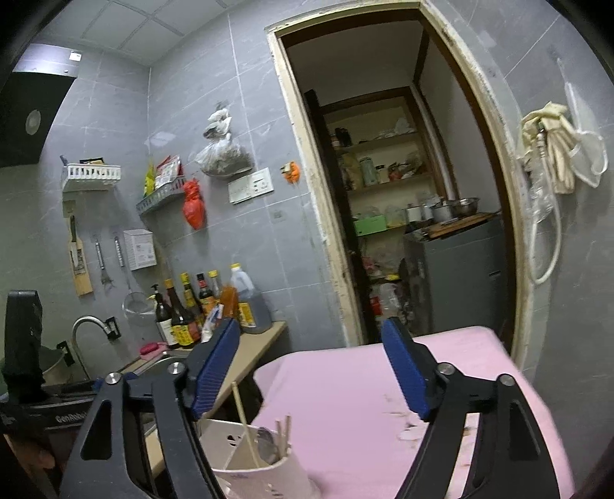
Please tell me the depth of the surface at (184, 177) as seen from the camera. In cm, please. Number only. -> 86.3
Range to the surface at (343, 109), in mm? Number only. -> 1815
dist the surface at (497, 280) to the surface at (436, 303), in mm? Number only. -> 391
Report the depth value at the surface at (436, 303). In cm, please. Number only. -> 104.6
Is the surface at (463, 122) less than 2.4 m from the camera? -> Yes.
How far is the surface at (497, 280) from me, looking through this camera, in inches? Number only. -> 37.7
